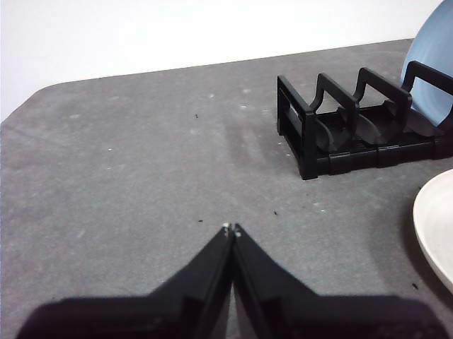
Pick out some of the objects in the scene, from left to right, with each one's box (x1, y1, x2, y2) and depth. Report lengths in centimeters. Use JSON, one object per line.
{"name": "black dish rack", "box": [277, 61, 453, 179], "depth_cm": 34.3}
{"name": "light blue plate", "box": [401, 0, 453, 126], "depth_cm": 42.3}
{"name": "white plate", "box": [413, 170, 453, 293], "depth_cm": 27.8}

